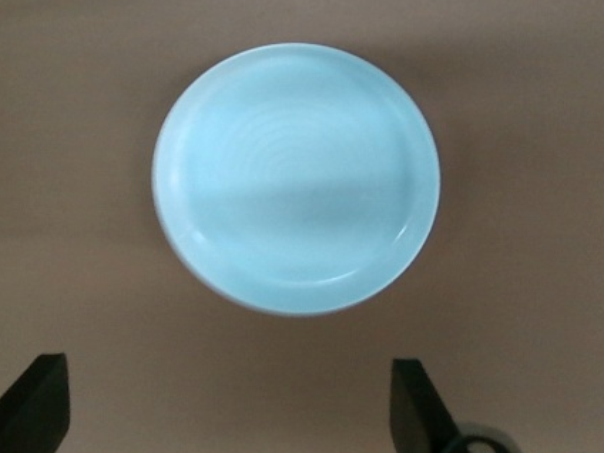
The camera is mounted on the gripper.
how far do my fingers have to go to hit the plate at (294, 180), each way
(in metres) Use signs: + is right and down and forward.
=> [0.028, -0.031, 0.203]
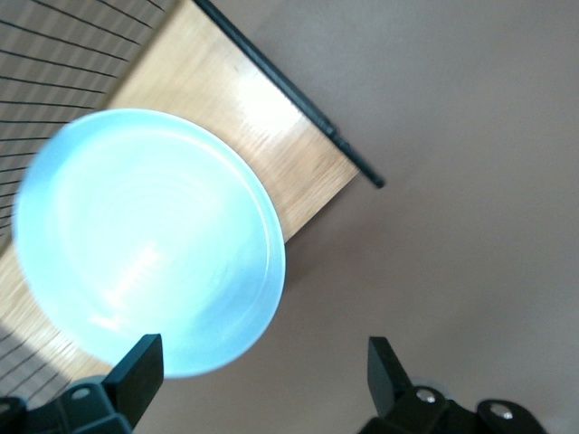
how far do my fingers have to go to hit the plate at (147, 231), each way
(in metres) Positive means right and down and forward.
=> [-0.094, -0.040, 0.098]
